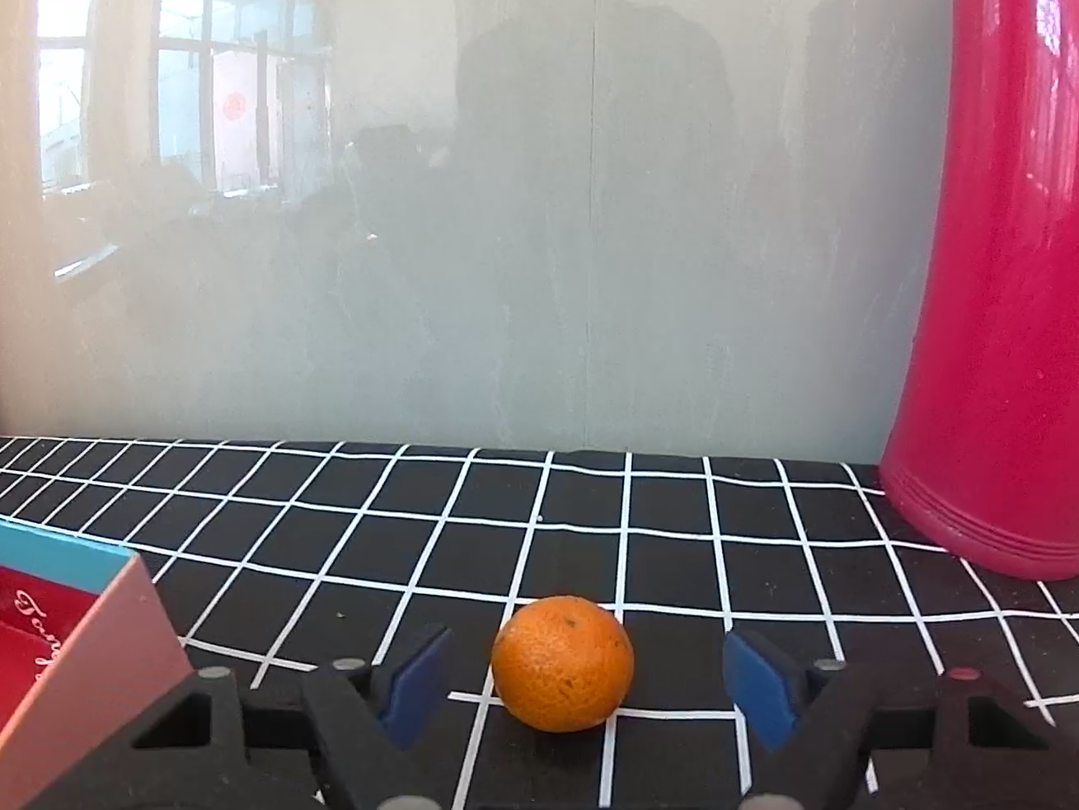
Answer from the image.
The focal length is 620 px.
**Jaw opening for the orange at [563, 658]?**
1.5 in

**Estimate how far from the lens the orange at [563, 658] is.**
5.9 in

